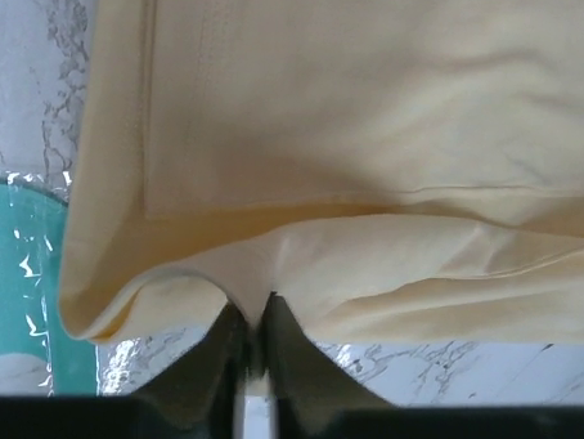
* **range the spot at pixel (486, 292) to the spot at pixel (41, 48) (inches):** 8.4
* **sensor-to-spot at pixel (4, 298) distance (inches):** 7.3
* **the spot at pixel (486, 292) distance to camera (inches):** 9.7
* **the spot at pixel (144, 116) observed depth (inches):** 6.4
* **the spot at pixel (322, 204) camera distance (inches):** 8.2
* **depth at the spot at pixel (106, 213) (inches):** 6.9
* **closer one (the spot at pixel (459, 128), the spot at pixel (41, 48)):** spot at pixel (41, 48)
